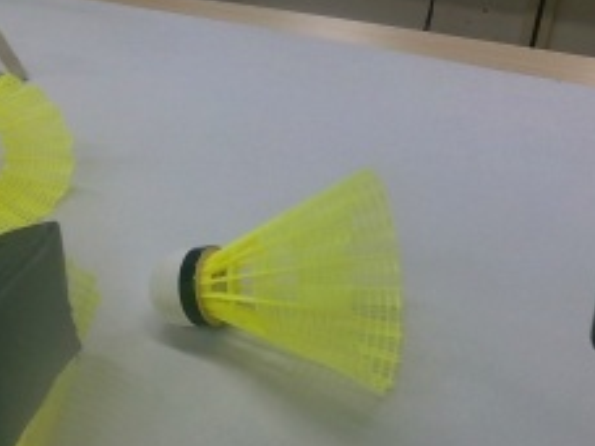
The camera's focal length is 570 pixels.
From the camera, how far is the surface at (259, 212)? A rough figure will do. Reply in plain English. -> The camera sees the surface at (259, 212) at a depth of 0.25 m.
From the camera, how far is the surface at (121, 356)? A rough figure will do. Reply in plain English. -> The camera sees the surface at (121, 356) at a depth of 0.19 m.
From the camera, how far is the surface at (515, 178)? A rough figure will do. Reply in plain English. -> The camera sees the surface at (515, 178) at a depth of 0.26 m.
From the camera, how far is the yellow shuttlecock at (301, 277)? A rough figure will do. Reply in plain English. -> The camera sees the yellow shuttlecock at (301, 277) at a depth of 0.15 m.
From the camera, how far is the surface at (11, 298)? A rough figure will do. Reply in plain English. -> The camera sees the surface at (11, 298) at a depth of 0.07 m.
